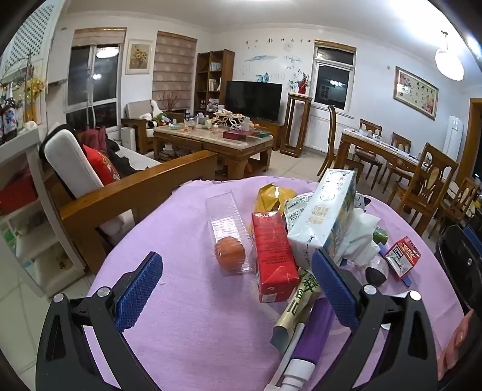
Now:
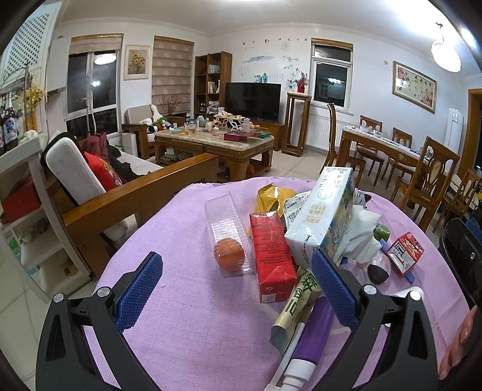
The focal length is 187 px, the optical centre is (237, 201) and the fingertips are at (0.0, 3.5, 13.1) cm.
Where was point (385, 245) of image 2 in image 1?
[383, 249]
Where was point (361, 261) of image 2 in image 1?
[360, 263]
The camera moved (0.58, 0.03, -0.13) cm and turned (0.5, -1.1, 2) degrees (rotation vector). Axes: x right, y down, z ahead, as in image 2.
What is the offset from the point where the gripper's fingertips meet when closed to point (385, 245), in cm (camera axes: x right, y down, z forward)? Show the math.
Match in image 1: (383, 249)
Lens distortion: too large to triangulate
Depth by eye ≈ 22.7 cm
Right of the camera ≈ 24.1 cm
Down from the camera ≈ 7.3 cm
From the fingertips = (right, down, depth) − fingertips = (24.1, 7.3, 22.7) − (0.0, 3.5, 13.1) = (24.1, 3.8, 9.6) cm
Between the fingers? no
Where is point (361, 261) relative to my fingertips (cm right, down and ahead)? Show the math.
Match in image 1: (360, 263)
Lens distortion: too large to triangulate
Depth by eye ≈ 20.1 cm
Right of the camera ≈ 16.8 cm
Down from the camera ≈ 8.1 cm
From the fingertips = (right, down, depth) − fingertips = (16.8, 8.1, 20.1) − (0.0, 3.5, 13.1) = (16.8, 4.6, 7.0) cm
Between the fingers? no
